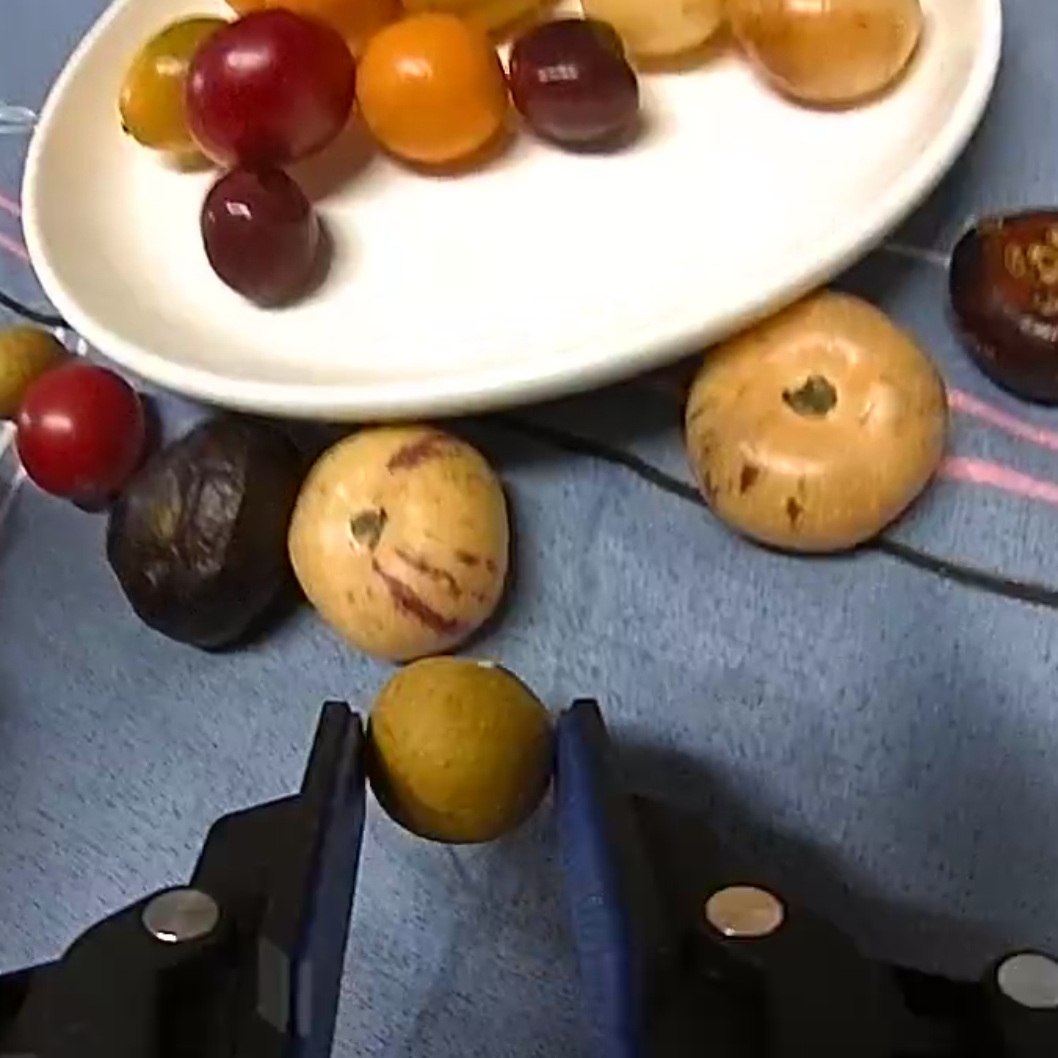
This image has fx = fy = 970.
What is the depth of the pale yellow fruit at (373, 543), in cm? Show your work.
Physical size ~ 3.9 cm
Edge pixels: (289, 543), (508, 543)
Size in pixels = 508 - 289 = 219 px
Depth = focal length * physical size / size in pixels = 970 * 3.9 / 219 = 17.3 cm
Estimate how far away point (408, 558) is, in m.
0.158
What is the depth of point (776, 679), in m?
0.153
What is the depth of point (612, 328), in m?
0.187
